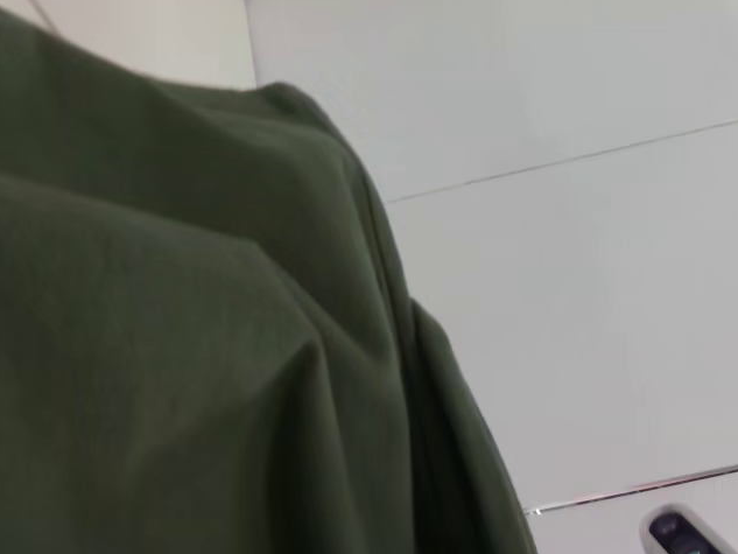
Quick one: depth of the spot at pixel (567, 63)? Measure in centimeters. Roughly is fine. The depth is 87 centimeters.
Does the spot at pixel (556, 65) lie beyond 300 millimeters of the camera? yes
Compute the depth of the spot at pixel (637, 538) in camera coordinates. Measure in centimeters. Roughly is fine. The spot at pixel (637, 538) sits about 64 centimeters away.
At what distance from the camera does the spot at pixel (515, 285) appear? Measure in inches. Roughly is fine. About 30 inches from the camera.
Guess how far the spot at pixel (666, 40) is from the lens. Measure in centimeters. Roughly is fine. Close to 87 centimeters.
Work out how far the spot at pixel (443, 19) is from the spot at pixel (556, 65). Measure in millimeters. 162 millimeters or so.
